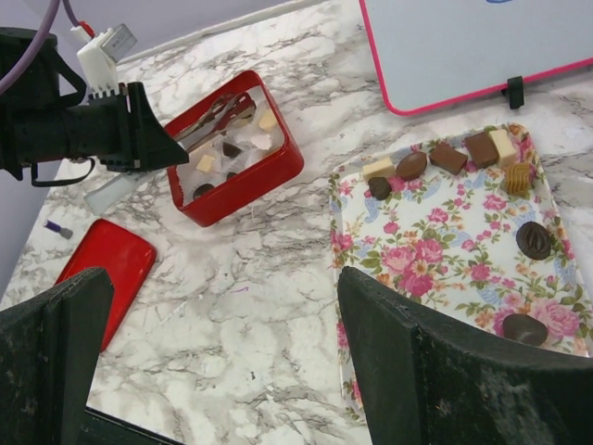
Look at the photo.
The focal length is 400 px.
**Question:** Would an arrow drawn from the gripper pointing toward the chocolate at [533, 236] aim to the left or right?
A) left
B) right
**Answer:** B)

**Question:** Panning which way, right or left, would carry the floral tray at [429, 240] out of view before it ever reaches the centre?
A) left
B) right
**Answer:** A)

